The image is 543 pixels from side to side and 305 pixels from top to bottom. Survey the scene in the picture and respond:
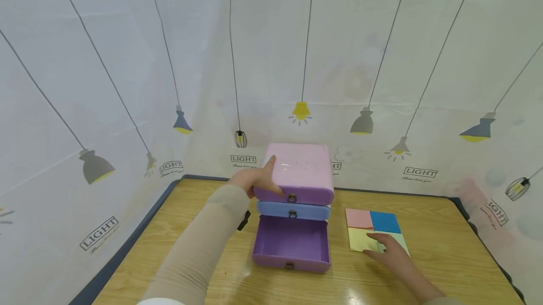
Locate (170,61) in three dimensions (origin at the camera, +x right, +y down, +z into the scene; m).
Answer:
(-0.269, -0.272, 0.573)

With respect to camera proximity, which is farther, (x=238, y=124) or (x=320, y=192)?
(x=238, y=124)

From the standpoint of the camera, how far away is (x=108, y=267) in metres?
0.563

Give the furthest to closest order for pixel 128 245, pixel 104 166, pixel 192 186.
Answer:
pixel 192 186, pixel 128 245, pixel 104 166

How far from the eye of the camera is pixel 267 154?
0.635 m

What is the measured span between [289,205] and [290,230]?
0.439ft

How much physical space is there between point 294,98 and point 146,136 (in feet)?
1.406

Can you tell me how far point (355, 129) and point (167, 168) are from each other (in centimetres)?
64.6

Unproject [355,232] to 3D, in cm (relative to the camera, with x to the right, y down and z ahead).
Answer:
(25.1, 26.2, 63.0)

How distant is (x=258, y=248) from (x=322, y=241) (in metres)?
0.184

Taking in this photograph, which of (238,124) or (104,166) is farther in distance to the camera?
(238,124)

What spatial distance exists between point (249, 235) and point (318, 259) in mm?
210

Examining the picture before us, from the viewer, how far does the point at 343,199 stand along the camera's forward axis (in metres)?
0.744

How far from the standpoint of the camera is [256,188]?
531 millimetres

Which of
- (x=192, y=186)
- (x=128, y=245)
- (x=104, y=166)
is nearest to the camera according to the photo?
(x=104, y=166)

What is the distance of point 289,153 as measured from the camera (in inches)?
24.26

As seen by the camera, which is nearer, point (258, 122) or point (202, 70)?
point (202, 70)

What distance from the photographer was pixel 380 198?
0.734m

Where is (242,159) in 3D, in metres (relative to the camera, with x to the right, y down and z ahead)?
(-0.101, 0.028, 0.764)

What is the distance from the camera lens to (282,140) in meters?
0.684

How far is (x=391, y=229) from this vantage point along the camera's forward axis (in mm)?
630

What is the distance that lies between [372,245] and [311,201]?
0.824 ft

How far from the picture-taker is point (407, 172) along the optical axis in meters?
0.695
